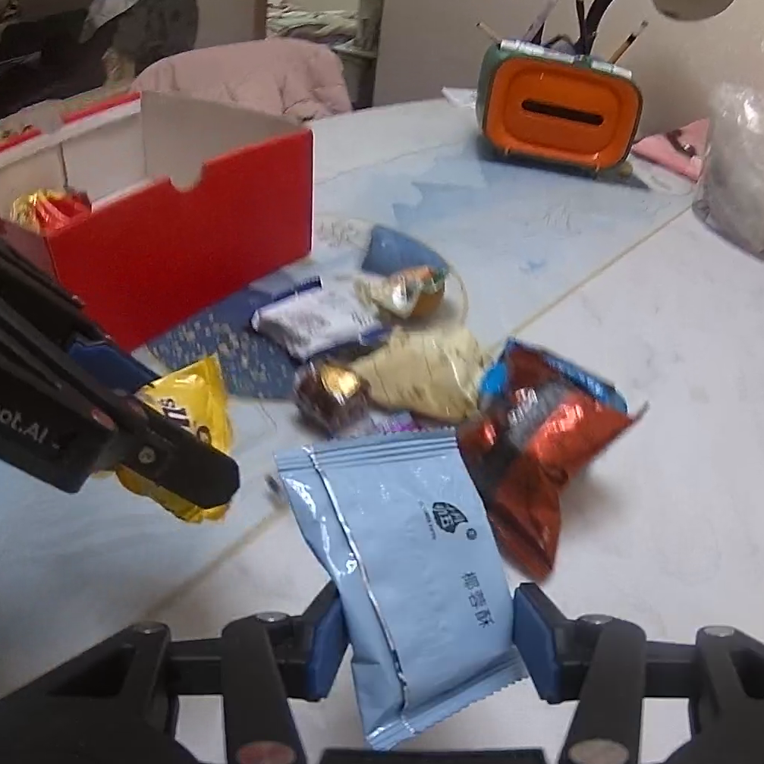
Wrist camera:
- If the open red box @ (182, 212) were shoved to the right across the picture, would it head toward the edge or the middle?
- The middle.
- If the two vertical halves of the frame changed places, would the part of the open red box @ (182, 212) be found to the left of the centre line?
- No.
